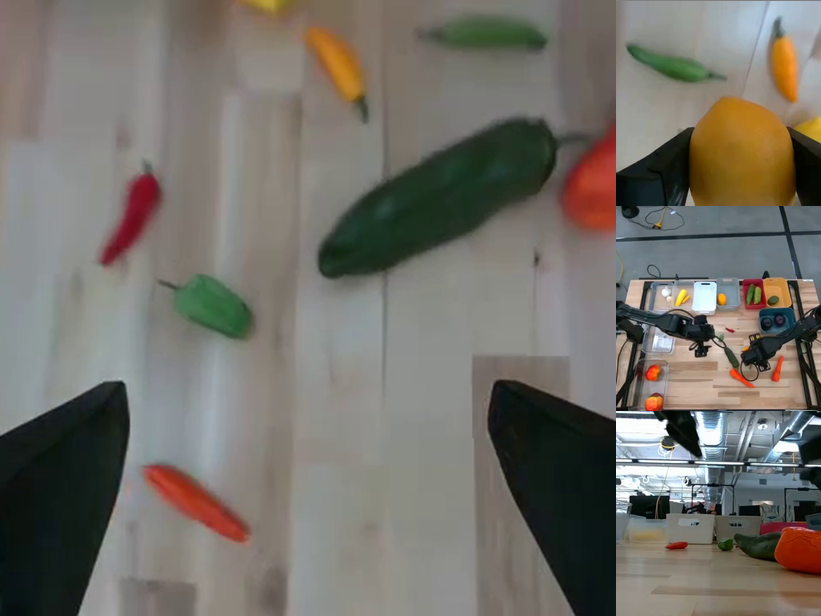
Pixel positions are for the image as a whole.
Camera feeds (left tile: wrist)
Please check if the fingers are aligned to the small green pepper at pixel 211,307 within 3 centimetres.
No.
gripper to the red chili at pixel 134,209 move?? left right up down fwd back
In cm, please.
7.7 centimetres to the left, 0.6 centimetres up, 20.1 centimetres forward.
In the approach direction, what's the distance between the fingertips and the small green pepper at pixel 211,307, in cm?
15.9 centimetres.
